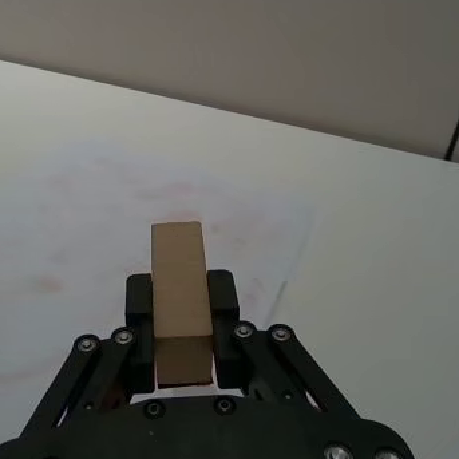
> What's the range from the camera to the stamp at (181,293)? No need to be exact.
About 0.17 m
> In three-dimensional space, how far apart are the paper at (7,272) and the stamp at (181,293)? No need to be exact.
About 0.17 m
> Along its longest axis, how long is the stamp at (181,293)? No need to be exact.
About 0.05 m
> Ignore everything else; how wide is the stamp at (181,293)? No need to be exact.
About 0.02 m
